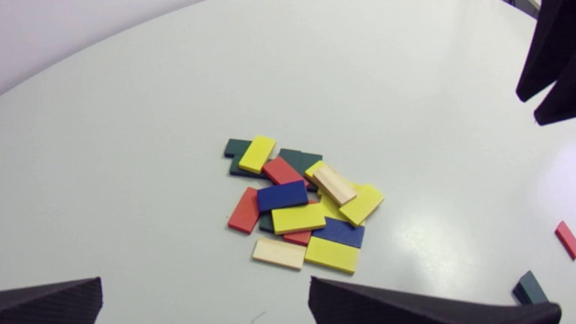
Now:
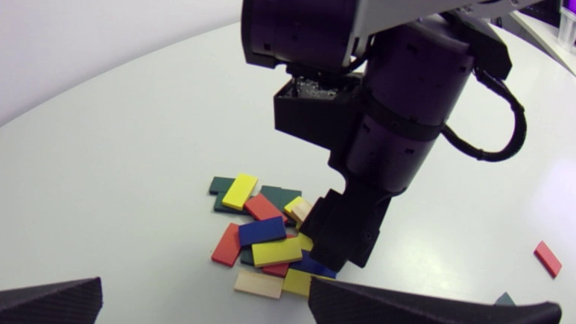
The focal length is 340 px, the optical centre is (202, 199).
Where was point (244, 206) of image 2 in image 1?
[262, 170]
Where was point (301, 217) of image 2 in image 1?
[323, 182]
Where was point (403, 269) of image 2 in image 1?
[428, 242]
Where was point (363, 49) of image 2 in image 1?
moved
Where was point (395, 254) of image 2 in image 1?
[420, 225]
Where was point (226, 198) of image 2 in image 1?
[243, 161]
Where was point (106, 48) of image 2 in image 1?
[113, 12]
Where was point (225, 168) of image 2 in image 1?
[242, 129]
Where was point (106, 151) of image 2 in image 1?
[114, 114]
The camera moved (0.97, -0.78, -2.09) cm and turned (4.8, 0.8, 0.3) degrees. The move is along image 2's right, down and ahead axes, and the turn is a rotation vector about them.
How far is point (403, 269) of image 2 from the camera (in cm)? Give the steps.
Same point in image 1: (428, 242)
Lens distortion: too large to triangulate
Depth ≈ 25.9 cm
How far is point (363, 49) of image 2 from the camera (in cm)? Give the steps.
Same point in image 1: it moved, so can't triangulate
Depth ≈ 15.0 cm
